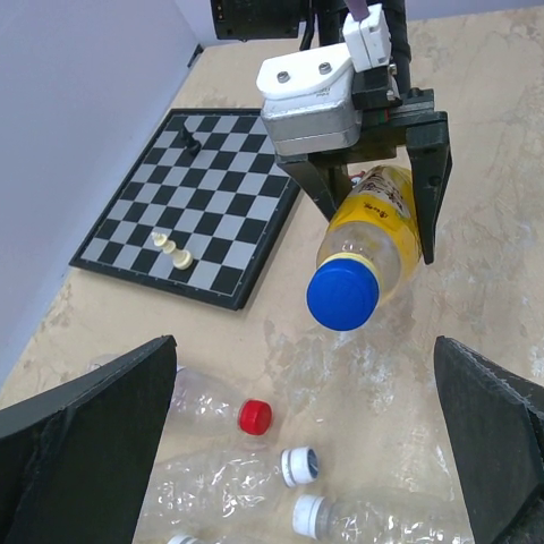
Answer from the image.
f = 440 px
<question>Is the blue cap at 341,297 located on the left relative to the gripper in this image?</question>
<answer>No.</answer>
<question>Would the hand remain short of the orange-yellow bottle at 370,252 following a 3.9 centimetres forward move along its axis?</question>
<answer>Yes.</answer>
<question>Exercise: find the lateral displacement from the fingertips to the orange-yellow bottle at 370,252. Measure in centimeters. A rough figure will do. Don't use digits.</question>
<answer>Three centimetres to the right.</answer>
<question>To get my fingers lined up with the red cap at 256,413, which way and how far do I move sideways, in centimeters? A rough figure will do. Don't use digits.</question>
<answer>Six centimetres to the left.</answer>
<question>Would the hand remain short of the red cap at 256,413 following a 14 centimetres forward move along its axis?</question>
<answer>No.</answer>
<question>What is the depth gap between the gripper fingertips and the blue cap at 341,297, along the approach direction only, in centimeters? A rough figure will do. Don't use digits.</question>
<answer>Four centimetres.</answer>
